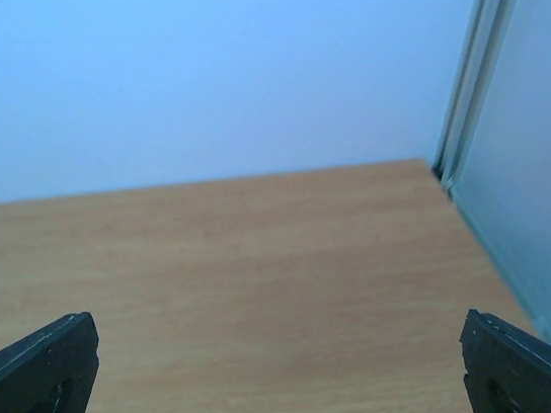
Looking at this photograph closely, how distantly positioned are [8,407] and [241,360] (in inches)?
12.03

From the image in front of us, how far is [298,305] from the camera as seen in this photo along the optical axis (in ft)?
1.291

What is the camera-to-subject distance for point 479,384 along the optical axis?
8.6 cm

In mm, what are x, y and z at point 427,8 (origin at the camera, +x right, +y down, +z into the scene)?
(169, -219, 431)

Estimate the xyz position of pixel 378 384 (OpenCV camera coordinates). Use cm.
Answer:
(8.5, 14.7, 33.3)

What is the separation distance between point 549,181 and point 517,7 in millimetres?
179

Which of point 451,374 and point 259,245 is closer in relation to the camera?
point 451,374

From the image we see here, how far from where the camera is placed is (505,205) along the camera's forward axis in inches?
17.52

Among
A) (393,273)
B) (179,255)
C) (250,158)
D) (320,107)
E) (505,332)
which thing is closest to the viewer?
(505,332)

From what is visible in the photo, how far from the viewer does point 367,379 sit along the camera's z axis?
13.24 inches

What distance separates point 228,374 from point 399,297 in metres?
0.179

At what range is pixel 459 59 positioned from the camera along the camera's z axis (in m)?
0.476

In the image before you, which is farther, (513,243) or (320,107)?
(320,107)

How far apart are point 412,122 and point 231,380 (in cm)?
39.2

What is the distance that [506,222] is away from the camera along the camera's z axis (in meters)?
0.445

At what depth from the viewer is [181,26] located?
415mm

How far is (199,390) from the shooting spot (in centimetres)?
33.6

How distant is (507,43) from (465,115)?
105mm

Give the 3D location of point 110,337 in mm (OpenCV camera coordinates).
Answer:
(-155, 123, 376)

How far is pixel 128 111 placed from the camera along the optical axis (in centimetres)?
47.3

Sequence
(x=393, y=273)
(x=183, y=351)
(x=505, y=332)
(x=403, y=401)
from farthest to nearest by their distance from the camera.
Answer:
(x=393, y=273) → (x=183, y=351) → (x=403, y=401) → (x=505, y=332)

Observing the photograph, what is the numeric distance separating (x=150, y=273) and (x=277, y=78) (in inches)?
10.43

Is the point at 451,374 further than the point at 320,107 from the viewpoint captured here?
No
